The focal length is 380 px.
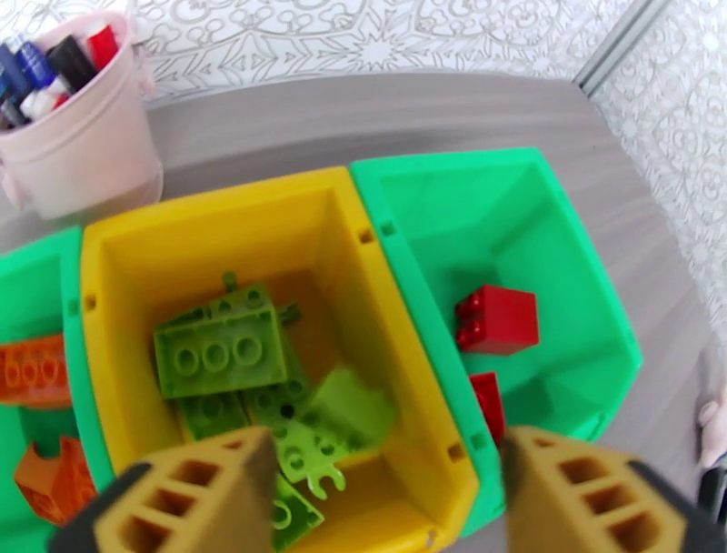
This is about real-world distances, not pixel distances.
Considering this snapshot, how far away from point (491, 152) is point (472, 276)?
87 millimetres

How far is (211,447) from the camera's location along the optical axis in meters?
0.071

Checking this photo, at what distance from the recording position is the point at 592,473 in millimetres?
66

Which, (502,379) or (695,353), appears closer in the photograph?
(502,379)

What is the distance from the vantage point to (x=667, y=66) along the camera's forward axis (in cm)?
33.8

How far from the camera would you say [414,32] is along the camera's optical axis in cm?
30.8

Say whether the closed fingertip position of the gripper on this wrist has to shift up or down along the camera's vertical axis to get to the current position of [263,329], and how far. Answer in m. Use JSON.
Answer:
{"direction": "up", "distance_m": 0.021}

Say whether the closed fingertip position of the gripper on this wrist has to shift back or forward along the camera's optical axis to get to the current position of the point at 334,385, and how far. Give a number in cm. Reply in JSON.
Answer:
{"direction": "forward", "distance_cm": 6.5}

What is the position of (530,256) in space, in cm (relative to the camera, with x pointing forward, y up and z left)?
(22.2, 0.5, -9.2)

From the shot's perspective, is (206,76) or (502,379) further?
(206,76)

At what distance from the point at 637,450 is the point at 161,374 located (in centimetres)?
34.2

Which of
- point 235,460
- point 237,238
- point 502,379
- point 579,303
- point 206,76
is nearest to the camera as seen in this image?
point 235,460

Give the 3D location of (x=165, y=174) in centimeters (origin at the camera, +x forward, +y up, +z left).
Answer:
(21.8, 6.0, 14.4)

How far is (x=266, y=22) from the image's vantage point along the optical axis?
24.1 centimetres

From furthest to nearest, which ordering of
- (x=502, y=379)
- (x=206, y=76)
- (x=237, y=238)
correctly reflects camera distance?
(x=206, y=76)
(x=502, y=379)
(x=237, y=238)

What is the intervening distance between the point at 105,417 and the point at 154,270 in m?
0.076

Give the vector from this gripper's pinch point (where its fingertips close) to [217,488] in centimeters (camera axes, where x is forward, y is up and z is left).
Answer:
(-3.3, 0.6, 3.3)

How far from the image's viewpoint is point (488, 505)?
0.448ft

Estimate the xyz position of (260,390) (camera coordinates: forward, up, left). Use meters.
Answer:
(0.163, -0.058, 0.056)

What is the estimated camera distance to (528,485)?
0.071 m

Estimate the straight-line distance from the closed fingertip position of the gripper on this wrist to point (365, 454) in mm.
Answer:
105

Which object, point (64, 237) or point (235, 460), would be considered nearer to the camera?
point (235, 460)

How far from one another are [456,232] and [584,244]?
90 millimetres

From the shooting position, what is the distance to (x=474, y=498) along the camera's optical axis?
4.82 inches

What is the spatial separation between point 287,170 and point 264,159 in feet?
0.060

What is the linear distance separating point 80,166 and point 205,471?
0.142 m

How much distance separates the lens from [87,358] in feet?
0.320
